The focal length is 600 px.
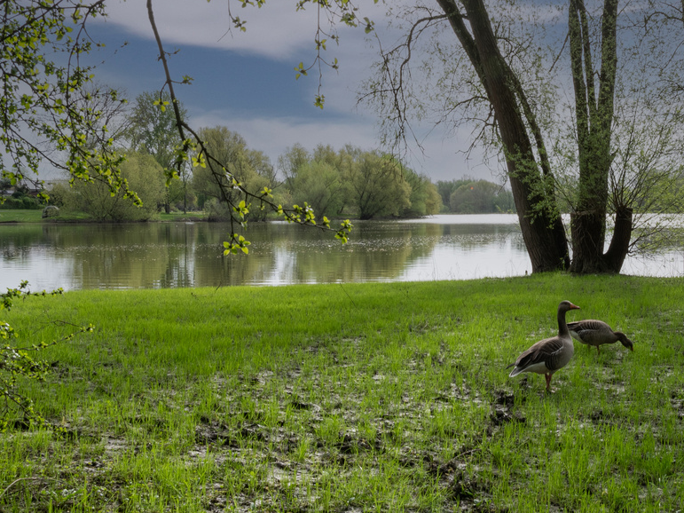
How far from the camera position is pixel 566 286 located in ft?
49.6

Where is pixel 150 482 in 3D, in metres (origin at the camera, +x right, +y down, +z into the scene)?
(-1.40, 1.74, 4.96)

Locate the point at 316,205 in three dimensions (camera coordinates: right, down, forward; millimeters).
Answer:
(-2215, -5750, 70298)

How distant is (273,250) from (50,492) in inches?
1574

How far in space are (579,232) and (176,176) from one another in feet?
55.8

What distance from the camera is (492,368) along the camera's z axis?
7852mm

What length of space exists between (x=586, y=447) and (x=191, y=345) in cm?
661

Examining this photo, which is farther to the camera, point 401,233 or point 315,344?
point 401,233

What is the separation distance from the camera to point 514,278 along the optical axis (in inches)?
716

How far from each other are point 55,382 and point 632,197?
16.5 meters

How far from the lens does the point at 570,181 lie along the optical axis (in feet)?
59.1

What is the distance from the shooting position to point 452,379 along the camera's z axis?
7492 mm

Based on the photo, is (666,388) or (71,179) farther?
(666,388)

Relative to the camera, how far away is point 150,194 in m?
68.4

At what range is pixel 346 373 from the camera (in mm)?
8130

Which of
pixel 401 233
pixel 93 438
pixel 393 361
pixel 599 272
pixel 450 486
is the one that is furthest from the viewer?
pixel 401 233

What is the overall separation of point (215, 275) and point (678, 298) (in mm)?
22907

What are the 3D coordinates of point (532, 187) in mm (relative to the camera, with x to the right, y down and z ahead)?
(6100, -2174, 18230)

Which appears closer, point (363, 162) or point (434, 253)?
point (434, 253)

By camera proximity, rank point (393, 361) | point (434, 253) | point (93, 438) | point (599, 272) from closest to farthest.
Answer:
point (93, 438)
point (393, 361)
point (599, 272)
point (434, 253)

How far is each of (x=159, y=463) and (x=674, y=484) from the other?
4182 millimetres

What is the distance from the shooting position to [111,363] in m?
9.30

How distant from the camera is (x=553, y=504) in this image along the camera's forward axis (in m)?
4.23
